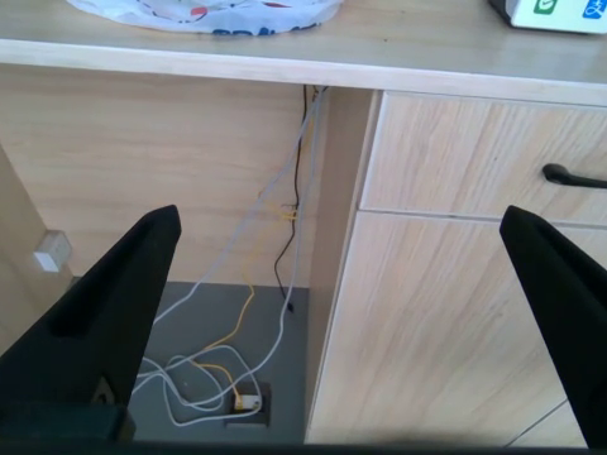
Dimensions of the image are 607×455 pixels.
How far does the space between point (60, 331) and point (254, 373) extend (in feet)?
3.81

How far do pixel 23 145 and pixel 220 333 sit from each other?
69.2 cm

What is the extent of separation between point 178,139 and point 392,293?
2.182 ft

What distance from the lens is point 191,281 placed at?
1.36 metres

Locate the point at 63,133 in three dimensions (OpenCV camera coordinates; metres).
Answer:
(-0.551, -0.216, 1.003)

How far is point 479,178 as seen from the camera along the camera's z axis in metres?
0.42

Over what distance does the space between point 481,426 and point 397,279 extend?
21.73 inches

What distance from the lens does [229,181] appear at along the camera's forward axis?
107.4cm

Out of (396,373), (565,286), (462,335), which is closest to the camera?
(565,286)

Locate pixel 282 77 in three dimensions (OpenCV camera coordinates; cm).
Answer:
(-1.6, -12.0, 34.9)

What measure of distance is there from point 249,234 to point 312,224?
0.603 ft

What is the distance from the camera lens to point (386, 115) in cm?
37.4

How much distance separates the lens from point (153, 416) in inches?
43.59

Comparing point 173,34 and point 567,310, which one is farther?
point 173,34

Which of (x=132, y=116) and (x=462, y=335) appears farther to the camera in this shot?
(x=132, y=116)

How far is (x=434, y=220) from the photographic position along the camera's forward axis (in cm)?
46.1

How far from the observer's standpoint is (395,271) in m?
0.53

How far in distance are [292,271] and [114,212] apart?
1.736 feet

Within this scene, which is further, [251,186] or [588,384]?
[251,186]

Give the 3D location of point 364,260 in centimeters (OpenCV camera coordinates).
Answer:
(7.4, 4.2, 51.2)

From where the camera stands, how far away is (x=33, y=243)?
3.822 feet

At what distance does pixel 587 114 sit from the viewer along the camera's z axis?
368 millimetres

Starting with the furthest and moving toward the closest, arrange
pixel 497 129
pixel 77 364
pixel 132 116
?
pixel 132 116 → pixel 497 129 → pixel 77 364
